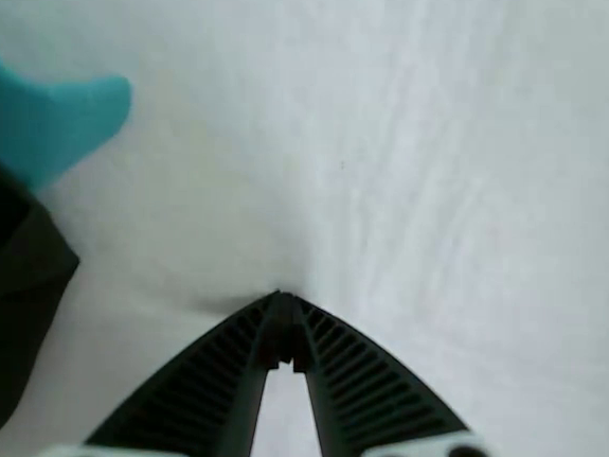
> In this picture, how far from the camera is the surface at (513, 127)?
approximately 10.5 cm
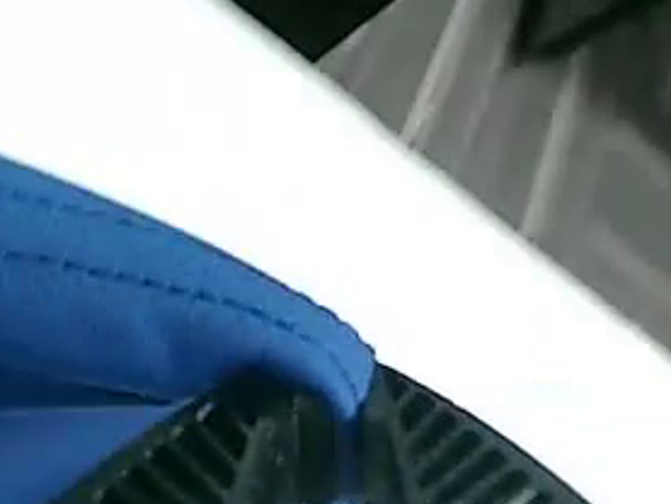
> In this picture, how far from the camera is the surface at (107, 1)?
approximately 43.9 cm
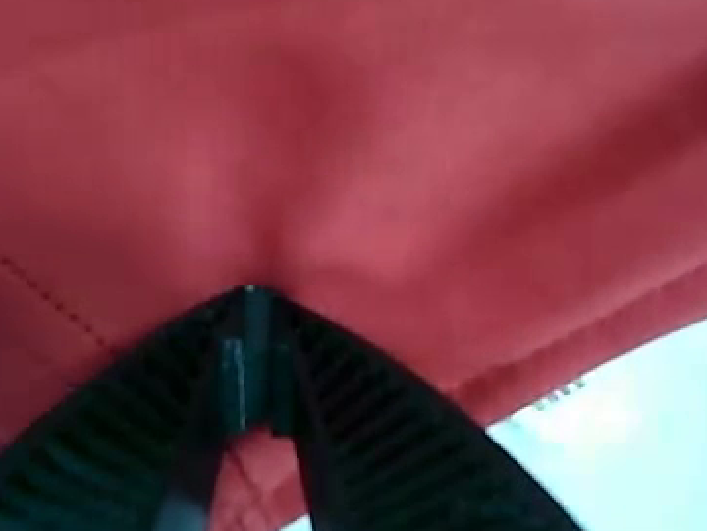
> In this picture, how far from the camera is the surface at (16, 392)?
approximately 12.6 cm
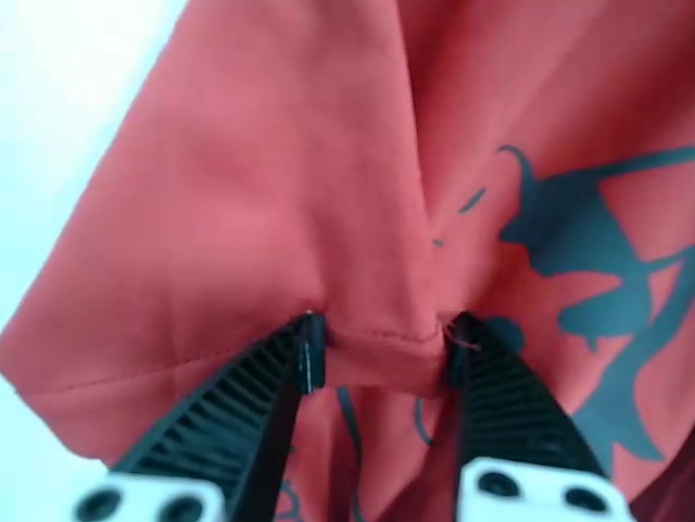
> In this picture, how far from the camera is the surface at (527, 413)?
approximately 9.1 cm
